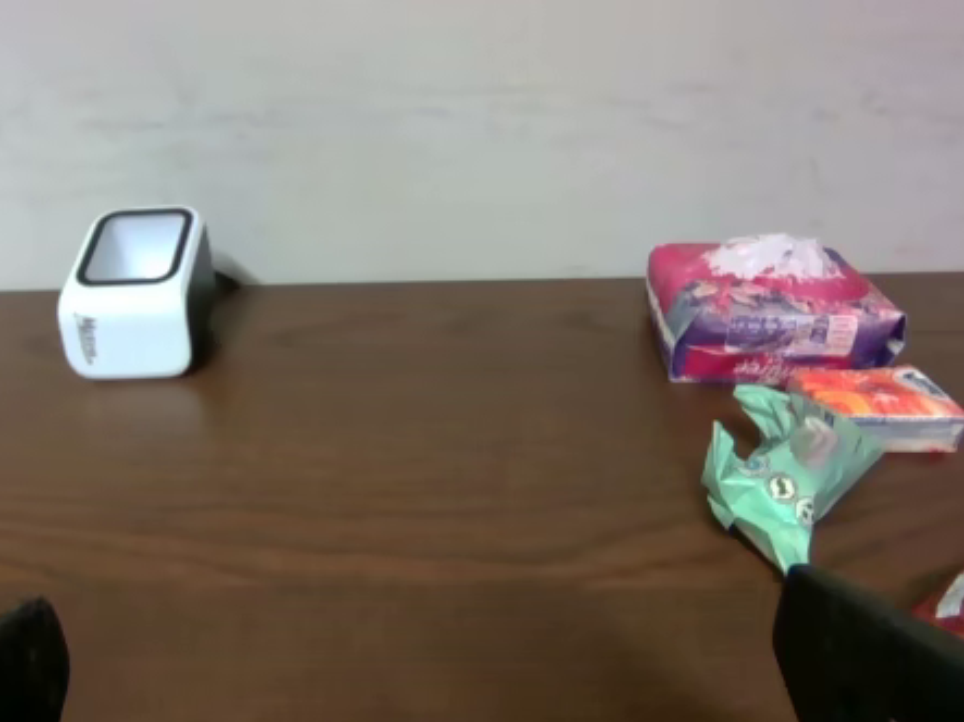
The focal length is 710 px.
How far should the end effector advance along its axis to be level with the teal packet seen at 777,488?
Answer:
198 millimeters.
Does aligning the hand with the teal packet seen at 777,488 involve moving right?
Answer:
Yes.
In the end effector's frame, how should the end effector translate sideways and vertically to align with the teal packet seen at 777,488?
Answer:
Right by 168 millimeters and down by 101 millimeters.
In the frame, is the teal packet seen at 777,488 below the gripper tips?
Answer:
No.
